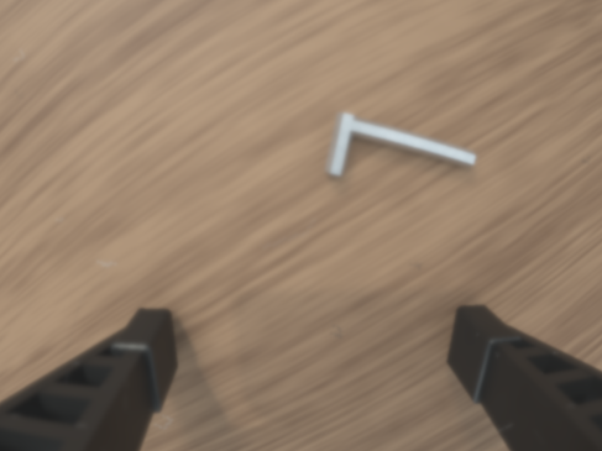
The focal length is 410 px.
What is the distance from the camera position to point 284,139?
8.7 centimetres

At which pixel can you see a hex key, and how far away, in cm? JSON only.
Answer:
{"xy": [388, 137], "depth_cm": 8.5}

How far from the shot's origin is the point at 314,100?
0.281 ft

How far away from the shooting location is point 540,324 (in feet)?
0.338

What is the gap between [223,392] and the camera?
0.099m

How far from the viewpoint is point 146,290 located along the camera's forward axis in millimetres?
92

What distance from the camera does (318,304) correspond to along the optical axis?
0.314 ft

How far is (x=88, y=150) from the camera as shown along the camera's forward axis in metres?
0.083

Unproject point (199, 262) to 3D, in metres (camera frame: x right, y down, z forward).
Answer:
(-0.023, 0.008, 0.091)

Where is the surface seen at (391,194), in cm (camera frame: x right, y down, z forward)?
(2.1, -0.7, 9.1)

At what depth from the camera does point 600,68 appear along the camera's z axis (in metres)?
0.088
